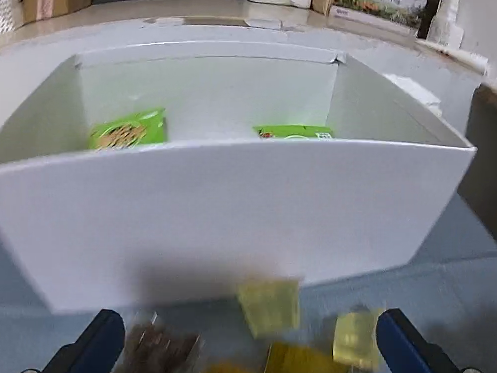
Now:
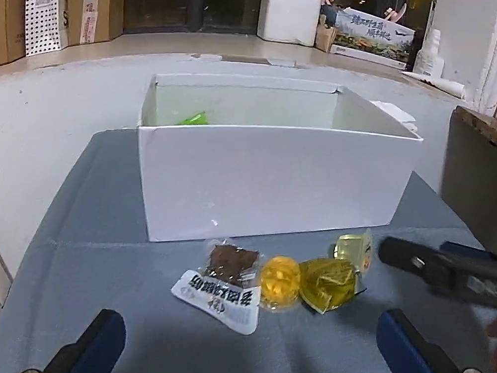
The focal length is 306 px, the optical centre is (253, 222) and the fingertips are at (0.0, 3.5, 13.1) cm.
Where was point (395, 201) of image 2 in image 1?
[423, 231]
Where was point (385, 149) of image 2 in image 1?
[415, 165]
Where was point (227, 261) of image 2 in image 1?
[146, 356]
